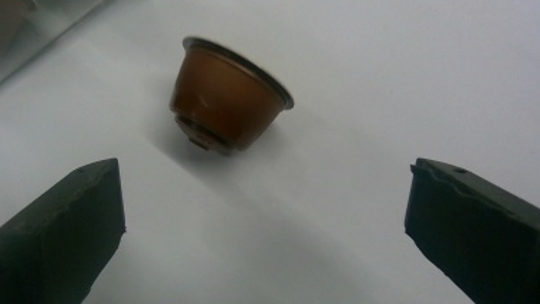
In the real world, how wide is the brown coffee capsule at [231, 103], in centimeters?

Roughly 4.1 centimeters.

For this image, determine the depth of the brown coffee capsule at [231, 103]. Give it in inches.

I'd say 4.6 inches.

